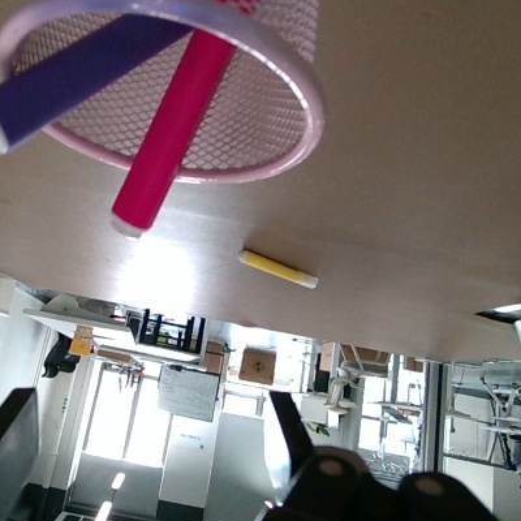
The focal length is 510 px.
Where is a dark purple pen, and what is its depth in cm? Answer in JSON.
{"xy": [65, 84], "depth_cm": 12.8}
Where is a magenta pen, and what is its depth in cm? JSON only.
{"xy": [176, 123], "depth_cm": 14.7}
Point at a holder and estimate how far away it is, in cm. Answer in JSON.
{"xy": [292, 84], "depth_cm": 11.5}
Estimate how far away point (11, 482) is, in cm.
12.9
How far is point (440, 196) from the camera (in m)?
0.362
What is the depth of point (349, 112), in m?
0.286
